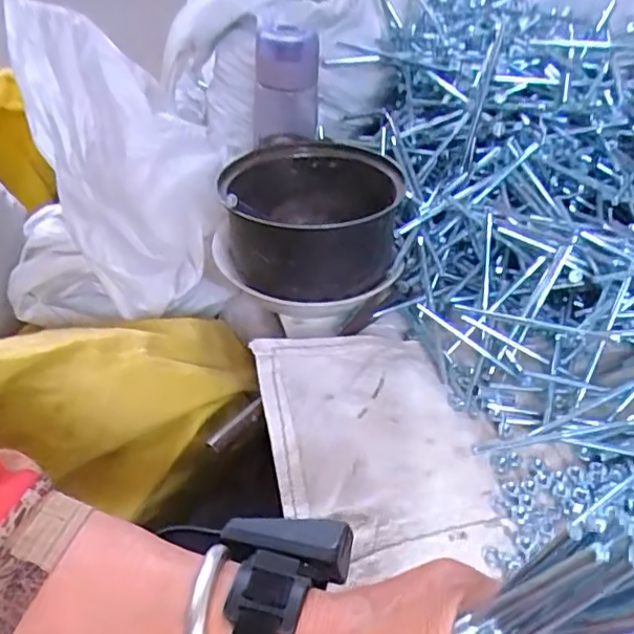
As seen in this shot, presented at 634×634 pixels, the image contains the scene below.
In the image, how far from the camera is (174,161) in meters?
0.62

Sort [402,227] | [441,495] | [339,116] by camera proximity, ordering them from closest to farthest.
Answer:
[441,495]
[402,227]
[339,116]

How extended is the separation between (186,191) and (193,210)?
2.2cm

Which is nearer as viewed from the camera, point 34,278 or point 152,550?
point 152,550

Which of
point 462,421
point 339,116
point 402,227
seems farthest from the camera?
point 339,116

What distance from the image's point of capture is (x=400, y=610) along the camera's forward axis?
0.27 metres

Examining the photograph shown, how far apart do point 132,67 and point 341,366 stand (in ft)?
1.14

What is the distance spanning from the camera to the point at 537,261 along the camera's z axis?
21.73 inches

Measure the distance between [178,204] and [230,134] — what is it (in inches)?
4.65

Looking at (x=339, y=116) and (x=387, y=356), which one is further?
(x=339, y=116)

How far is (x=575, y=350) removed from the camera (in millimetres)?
548

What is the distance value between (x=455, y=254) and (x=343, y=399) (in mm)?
207

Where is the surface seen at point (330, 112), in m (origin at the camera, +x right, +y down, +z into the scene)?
(0.015, -0.218, 0.652)

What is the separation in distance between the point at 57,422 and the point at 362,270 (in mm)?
276

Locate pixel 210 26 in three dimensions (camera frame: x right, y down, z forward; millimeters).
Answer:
(-112, -304, 639)

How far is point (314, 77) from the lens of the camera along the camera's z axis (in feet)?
1.86

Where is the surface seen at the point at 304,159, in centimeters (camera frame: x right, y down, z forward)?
(-1.2, -14.8, 57.5)

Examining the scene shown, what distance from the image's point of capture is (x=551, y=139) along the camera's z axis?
0.57 metres

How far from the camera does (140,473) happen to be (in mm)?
514

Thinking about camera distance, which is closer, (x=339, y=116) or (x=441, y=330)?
(x=441, y=330)

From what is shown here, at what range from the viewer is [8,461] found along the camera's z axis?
33.2cm

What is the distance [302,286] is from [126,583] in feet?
0.92

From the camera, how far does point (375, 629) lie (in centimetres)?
27.0
